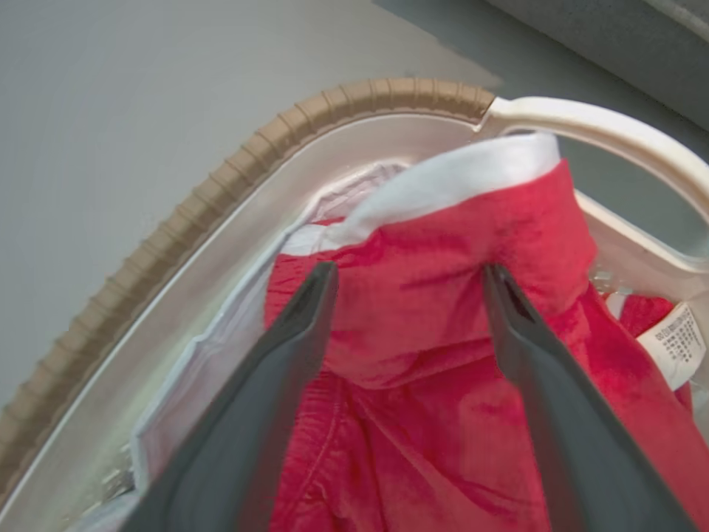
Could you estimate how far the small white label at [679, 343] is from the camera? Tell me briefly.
I'd say 136 mm.
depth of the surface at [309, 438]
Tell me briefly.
It's roughly 149 mm from the lens.
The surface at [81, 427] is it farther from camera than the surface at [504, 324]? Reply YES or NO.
YES.
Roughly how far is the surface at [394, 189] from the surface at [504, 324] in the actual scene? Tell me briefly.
About 51 mm apart.
